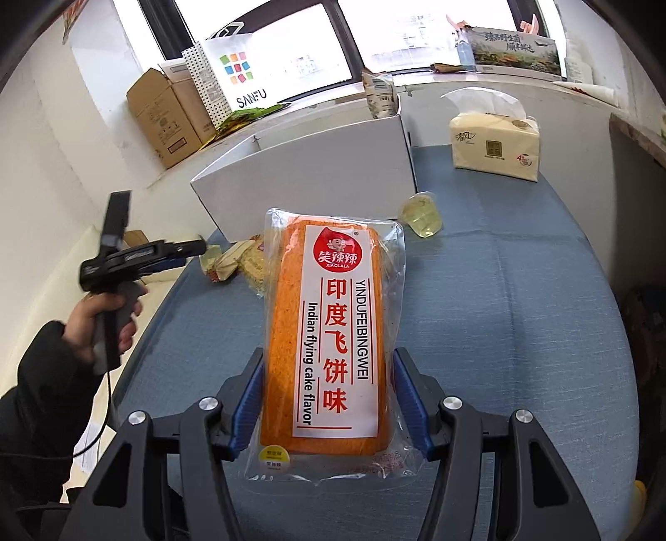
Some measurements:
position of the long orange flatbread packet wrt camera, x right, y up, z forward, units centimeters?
-0.1, -3.8, 10.5

